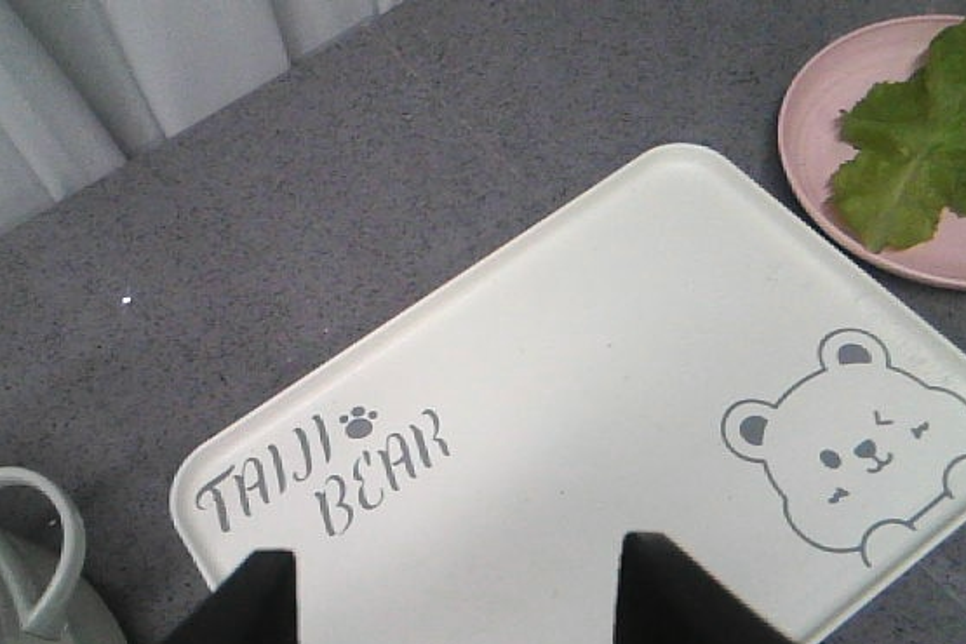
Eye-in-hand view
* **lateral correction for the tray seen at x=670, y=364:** Right.
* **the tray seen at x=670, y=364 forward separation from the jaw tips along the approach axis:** 33.7 cm.
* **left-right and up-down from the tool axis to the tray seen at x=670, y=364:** 12.4 cm to the right / 9.4 cm down.
